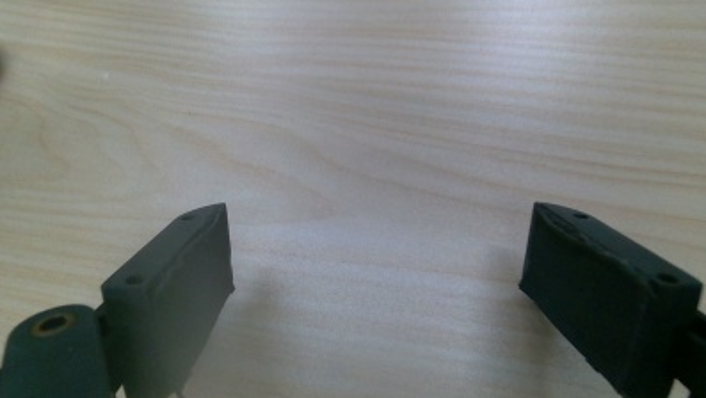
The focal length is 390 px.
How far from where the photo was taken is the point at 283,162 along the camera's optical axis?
0.130m

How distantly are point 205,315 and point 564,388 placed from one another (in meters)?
0.087

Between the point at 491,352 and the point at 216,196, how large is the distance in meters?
0.093

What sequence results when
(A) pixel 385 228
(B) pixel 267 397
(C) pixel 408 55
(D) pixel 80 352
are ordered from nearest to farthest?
(D) pixel 80 352, (B) pixel 267 397, (A) pixel 385 228, (C) pixel 408 55

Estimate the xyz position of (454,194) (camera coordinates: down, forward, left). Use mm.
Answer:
(-1, 122, -32)

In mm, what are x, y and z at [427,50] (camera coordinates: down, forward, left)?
(-58, 152, -29)

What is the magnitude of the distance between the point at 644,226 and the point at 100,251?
164 mm

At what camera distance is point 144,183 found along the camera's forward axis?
12.9cm

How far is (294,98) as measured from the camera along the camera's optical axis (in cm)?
14.4

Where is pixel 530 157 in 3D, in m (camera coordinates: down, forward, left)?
(-0.014, 0.127, -0.058)

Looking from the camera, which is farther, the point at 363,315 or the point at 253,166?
the point at 253,166

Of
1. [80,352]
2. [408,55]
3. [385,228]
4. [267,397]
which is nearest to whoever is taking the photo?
[80,352]

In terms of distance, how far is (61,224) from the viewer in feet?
0.402

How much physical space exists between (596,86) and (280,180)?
0.385 feet

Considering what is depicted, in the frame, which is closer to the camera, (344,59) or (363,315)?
(363,315)

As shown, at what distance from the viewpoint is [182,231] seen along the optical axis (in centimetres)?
7.6

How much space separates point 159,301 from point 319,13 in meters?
0.144

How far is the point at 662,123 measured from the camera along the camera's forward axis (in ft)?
0.429

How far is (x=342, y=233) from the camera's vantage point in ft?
0.384

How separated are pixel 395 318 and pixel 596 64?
121mm

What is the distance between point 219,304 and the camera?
0.281 ft

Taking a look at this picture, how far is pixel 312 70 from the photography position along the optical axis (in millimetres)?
150
